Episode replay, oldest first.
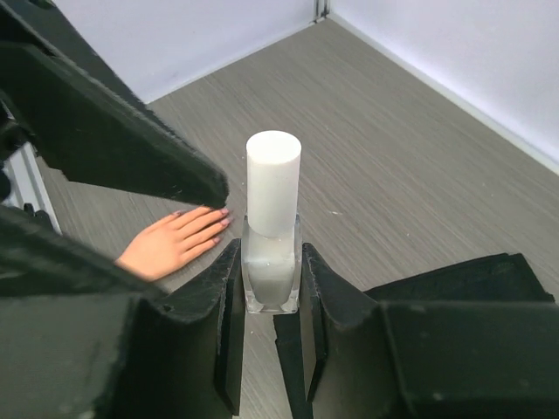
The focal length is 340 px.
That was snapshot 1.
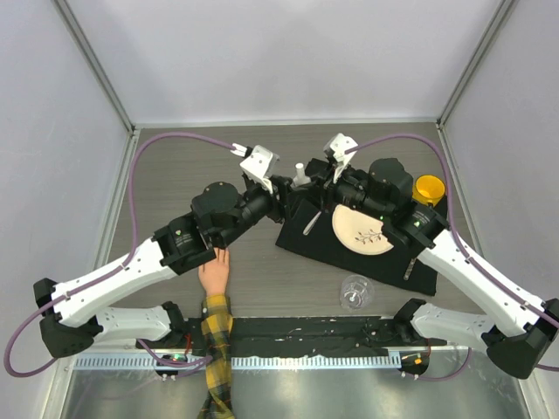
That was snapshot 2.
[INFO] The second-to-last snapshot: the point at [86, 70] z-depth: 4 in.
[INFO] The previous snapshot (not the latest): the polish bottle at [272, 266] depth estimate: 5 in.
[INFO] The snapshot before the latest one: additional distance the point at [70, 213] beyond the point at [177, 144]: 18 in.
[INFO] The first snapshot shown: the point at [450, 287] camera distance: 18 in.
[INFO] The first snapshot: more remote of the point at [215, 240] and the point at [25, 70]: The point at [215, 240].
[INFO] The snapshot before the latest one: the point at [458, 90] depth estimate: 25 in.
